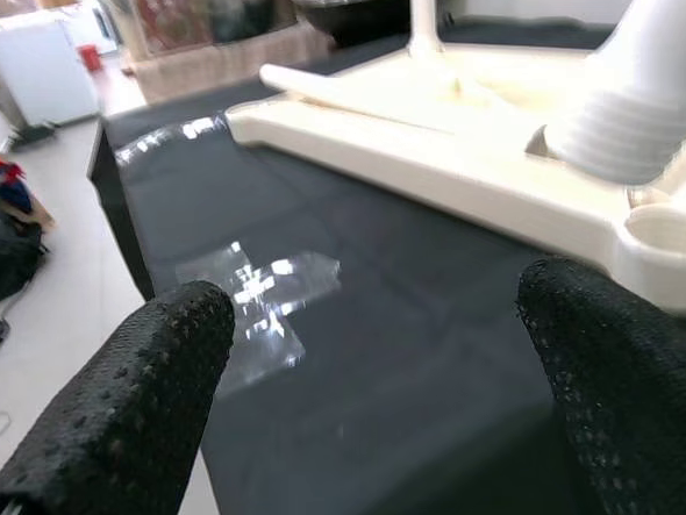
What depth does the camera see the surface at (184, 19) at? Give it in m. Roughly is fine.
1.23 meters
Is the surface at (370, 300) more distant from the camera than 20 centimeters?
Yes
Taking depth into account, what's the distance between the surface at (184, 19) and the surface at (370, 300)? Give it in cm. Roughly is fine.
122 centimeters
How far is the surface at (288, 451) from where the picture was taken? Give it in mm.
210 millimeters
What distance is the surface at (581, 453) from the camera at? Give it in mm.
81 millimeters
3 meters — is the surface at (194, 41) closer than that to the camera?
Yes
